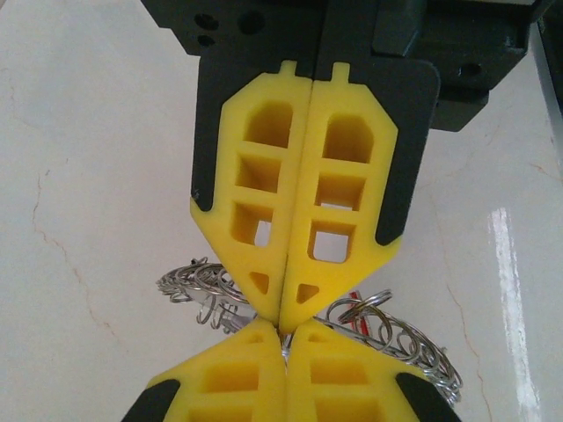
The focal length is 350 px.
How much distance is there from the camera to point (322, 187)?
8.4 centimetres

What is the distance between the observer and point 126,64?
41.8 centimetres

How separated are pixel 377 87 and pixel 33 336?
0.346m

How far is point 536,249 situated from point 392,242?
222mm

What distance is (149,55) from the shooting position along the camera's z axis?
1.366 ft

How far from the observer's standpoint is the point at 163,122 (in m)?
0.364

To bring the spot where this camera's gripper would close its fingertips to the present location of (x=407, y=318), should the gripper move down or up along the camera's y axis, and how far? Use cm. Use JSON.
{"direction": "down", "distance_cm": 4.0}

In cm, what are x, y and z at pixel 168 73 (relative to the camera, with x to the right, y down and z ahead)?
(-13.0, -15.8, 39.5)

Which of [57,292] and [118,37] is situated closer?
[57,292]

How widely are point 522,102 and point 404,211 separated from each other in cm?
28.8

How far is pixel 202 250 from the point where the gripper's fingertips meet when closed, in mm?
210

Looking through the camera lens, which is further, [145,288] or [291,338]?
[145,288]

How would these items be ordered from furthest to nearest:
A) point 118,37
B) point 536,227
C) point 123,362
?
1. point 118,37
2. point 123,362
3. point 536,227

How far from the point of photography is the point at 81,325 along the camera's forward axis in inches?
11.31

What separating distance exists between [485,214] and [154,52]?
0.397 m

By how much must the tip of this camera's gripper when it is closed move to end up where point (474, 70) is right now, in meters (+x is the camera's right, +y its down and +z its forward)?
(0.054, -0.075, 0.006)

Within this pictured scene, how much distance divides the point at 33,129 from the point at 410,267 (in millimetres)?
438

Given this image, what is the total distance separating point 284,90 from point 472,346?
0.223 m

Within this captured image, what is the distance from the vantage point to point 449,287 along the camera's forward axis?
0.788 ft

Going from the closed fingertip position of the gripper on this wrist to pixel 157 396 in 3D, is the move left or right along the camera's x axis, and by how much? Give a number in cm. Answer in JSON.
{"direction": "left", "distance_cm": 2.3}

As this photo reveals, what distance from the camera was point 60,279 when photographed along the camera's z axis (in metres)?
0.311

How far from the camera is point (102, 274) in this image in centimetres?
30.3

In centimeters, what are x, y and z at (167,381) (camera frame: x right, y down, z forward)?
(-2.1, 3.1, 6.2)

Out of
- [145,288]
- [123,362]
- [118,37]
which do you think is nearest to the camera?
[123,362]

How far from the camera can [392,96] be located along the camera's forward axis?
7.3cm

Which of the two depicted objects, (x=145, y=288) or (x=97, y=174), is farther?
(x=97, y=174)

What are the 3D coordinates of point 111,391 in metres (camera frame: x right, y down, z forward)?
(-0.129, 0.137, 0.259)
